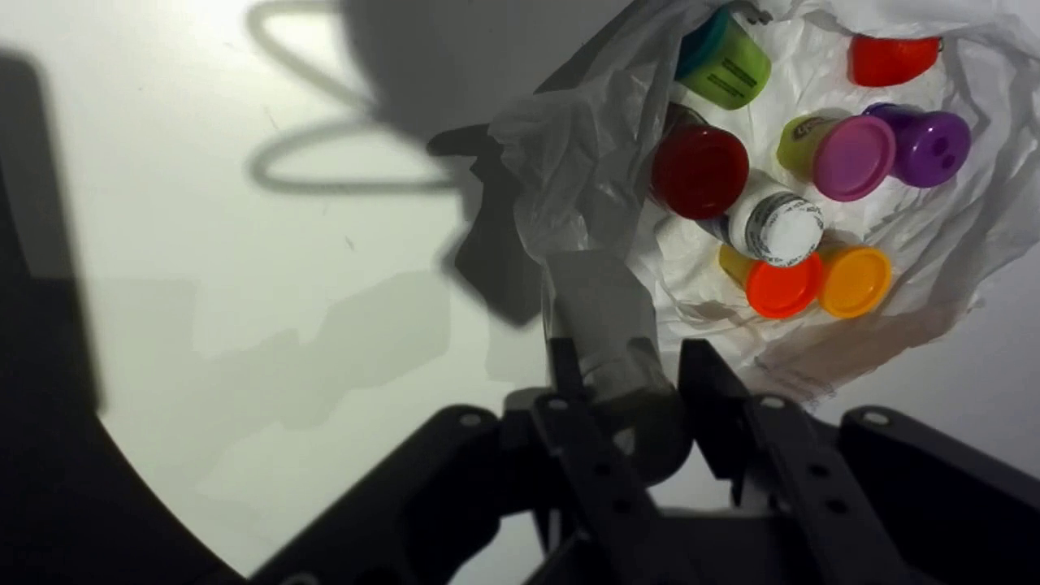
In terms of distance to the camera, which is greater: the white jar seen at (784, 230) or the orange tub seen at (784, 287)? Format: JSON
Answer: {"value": "orange tub"}
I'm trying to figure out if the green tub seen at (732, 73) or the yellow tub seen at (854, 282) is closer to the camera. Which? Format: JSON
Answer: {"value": "green tub"}
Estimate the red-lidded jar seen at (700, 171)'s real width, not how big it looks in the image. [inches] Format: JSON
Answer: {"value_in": 1.8}
